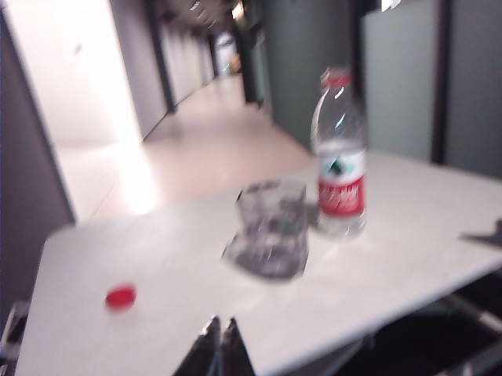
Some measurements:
Prompt: How far apart are the fingertips and the bottle located at (339, 124)?
A. 0.651 m
B. 0.224 m
C. 0.131 m
D. 0.382 m
Response: D

